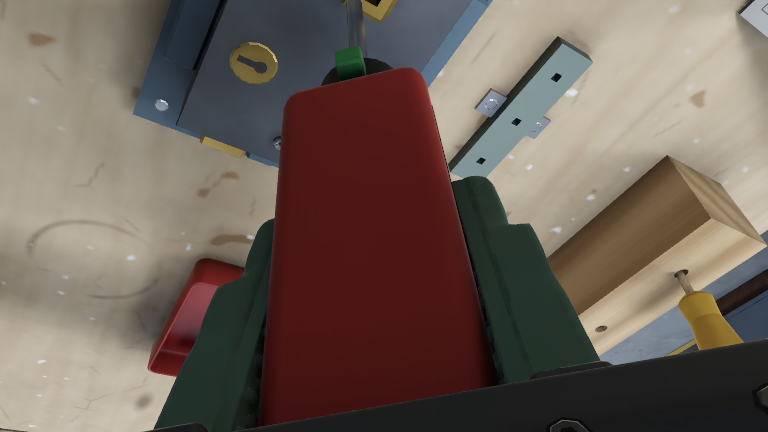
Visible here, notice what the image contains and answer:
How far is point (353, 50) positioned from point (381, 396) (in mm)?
110

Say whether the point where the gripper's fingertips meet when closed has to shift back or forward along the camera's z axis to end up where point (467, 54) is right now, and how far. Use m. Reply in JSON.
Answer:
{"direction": "forward", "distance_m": 0.202}

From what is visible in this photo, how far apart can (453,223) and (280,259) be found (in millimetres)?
37

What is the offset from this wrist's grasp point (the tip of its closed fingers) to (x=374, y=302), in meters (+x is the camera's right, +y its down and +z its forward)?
(-0.001, 0.012, -0.052)

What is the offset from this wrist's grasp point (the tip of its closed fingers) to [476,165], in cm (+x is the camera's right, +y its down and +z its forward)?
(7.0, -4.1, 25.8)

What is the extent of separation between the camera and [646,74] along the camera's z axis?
1.239ft

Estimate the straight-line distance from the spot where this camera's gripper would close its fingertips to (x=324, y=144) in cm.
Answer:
3.0

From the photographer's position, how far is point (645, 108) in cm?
39.9

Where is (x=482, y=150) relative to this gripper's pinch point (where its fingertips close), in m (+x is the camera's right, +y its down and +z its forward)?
(0.073, -0.051, 0.248)

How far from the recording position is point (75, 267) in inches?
18.37

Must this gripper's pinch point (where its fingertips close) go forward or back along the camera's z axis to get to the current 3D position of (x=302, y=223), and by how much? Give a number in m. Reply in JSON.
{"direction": "back", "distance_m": 0.034}

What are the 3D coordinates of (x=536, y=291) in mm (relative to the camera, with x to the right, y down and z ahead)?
(27, 13, 97)

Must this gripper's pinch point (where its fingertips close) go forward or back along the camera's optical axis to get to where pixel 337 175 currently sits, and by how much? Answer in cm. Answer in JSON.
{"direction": "back", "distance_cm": 2.5}

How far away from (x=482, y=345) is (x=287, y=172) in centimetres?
6.5

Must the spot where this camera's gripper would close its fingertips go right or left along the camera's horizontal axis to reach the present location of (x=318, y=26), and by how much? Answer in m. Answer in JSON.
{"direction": "left", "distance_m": 0.033}

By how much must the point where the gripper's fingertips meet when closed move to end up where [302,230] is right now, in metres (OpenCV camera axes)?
(-0.016, 0.000, -0.035)

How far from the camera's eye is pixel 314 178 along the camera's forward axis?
0.421ft

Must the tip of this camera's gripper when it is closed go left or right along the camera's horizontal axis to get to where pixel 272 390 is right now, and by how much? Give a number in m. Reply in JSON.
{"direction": "left", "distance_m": 0.018}

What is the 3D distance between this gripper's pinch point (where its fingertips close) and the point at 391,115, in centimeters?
3.2

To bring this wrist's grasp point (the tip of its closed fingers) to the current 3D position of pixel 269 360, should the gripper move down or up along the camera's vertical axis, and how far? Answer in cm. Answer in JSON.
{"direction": "down", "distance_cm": 2.2}
